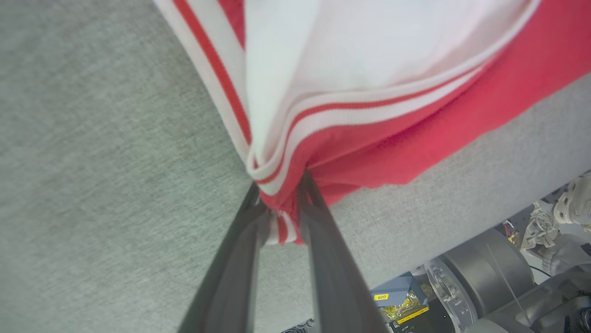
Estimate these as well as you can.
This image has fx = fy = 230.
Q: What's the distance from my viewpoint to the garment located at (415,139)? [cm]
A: 9.7
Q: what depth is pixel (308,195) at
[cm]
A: 8.5
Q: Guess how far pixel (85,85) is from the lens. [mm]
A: 72
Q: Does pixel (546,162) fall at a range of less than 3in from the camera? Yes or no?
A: no
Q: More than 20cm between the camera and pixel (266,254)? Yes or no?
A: no
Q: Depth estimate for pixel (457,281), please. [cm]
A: 36.4
